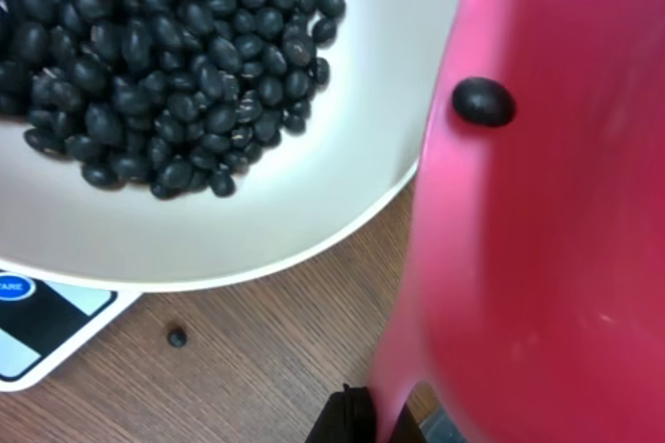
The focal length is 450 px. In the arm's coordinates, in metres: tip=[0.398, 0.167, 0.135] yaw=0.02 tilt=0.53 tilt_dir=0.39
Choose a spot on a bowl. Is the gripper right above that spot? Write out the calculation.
Bowl: pixel (21, 215)
Where the gripper would land: (228, 255)
Gap right in the image ≈ -0.064 m
Gap up in the image ≈ 0.037 m
Image right, in the arm's axes = (cos(yaw), sin(yaw)) = (cos(0.02), sin(0.02)) = (1.000, 0.020)
Image up, in the arm's axes = (-sin(yaw), cos(yaw)) = (-0.020, 1.000)
Move = gap right × image right + gap up × image up = -0.064 × (1.000, 0.020) + 0.037 × (-0.020, 1.000) = (-0.065, 0.036) m
Target = tip + move = (0.398, 0.167) + (-0.065, 0.036) = (0.333, 0.203) m
Distance to move = √((-0.065)² + 0.036²) = 0.074 m
Lined up (within 0.02 m)? 0.074 ≥ 0.02, so no
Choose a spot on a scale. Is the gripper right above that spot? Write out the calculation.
Scale: pixel (15, 322)
Where the gripper would land: (228, 255)
Gap right in the image ≈ -0.083 m
Gap up in the image ≈ -0.012 m
Image right, in the arm's axes = (cos(yaw), sin(yaw)) = (cos(0.02), sin(0.02)) = (1.000, 0.020)
Image up, in the arm's axes = (-sin(yaw), cos(yaw)) = (-0.020, 1.000)
Move = gap right × image right + gap up × image up = -0.083 × (1.000, 0.020) + (-0.012) × (-0.020, 1.000) = (-0.083, -0.014) m
Target = tip + move = (0.398, 0.167) + (-0.083, -0.014) = (0.315, 0.153) m
Distance to move = √((-0.083)² + (-0.014)²) = 0.084 m
Lined up (within 0.02 m)? 0.084 ≥ 0.02, so no
